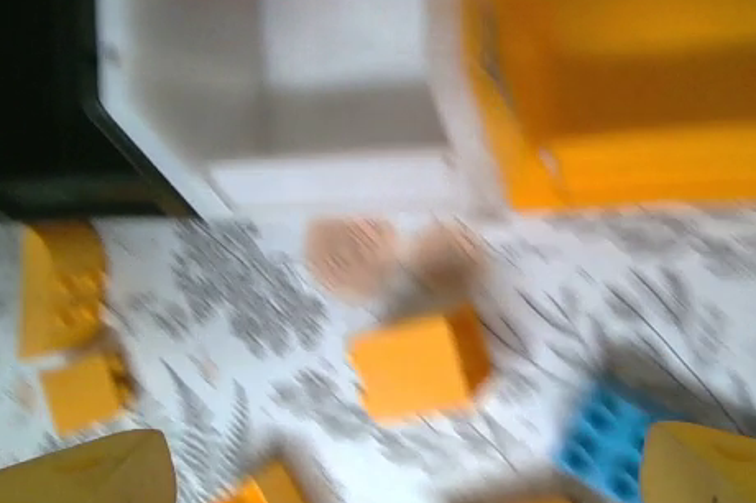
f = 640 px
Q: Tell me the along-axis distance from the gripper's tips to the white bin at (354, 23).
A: Approximately 0.194 meters.
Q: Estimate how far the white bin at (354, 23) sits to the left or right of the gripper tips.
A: Left by 0.018 meters.
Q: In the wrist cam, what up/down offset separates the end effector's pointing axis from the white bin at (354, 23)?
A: Up by 0.031 meters.
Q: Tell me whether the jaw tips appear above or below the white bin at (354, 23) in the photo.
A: Below.
